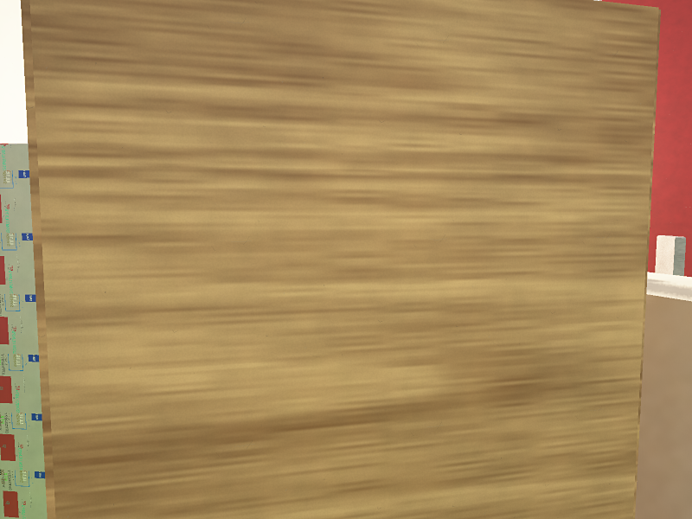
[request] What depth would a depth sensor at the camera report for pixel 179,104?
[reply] Pixel 179,104 lies at roughly 25.7 cm from the camera.
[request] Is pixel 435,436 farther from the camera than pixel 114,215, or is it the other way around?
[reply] Between pixel 435,436 and pixel 114,215, the one lying at greater depth is pixel 435,436.
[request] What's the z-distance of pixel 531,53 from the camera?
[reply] Along the camera's viewing axis, pixel 531,53 is 29.9 cm out.
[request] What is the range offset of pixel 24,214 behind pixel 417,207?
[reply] The depth of pixel 24,214 exceeds that of pixel 417,207 by 134.9 cm.
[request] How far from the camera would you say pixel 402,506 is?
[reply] The camera is separated from pixel 402,506 by 30.4 cm.
